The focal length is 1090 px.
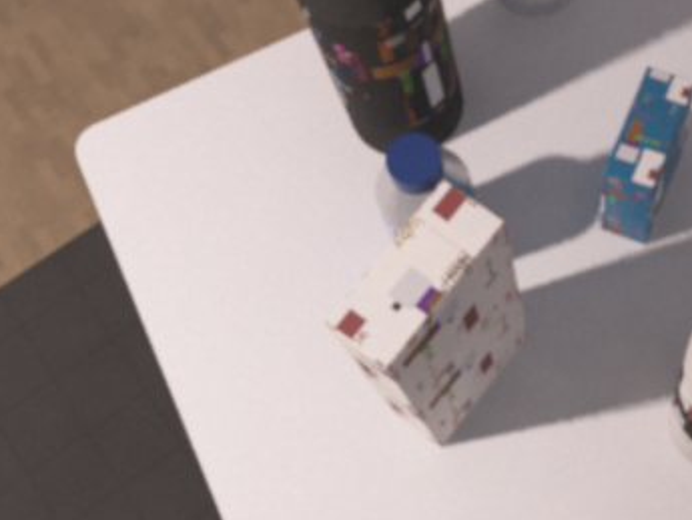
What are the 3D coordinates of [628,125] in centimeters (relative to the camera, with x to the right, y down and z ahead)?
(15.9, -7.7, 60.9)

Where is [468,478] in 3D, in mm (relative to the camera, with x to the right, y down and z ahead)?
(71, 129, 638)

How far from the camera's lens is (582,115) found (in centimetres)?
70.7

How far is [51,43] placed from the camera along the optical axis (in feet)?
5.292

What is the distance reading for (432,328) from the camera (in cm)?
50.2

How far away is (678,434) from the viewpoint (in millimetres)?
590

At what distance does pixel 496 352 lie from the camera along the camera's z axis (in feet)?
2.043

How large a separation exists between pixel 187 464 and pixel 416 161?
240 millimetres

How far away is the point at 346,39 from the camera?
598mm

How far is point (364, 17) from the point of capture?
57.6cm

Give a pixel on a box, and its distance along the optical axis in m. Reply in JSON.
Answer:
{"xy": [436, 314], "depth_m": 0.495}

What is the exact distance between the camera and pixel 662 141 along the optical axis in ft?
1.972
